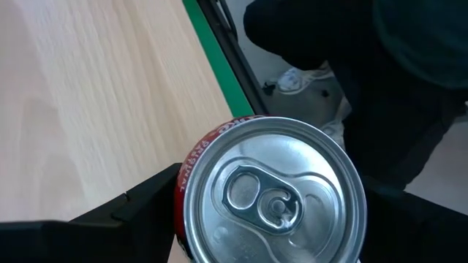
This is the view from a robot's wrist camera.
Determine how far the end effector tips are from the canned beverage near (270, 193). Write numbers in words. -> Thirty-two millimetres.
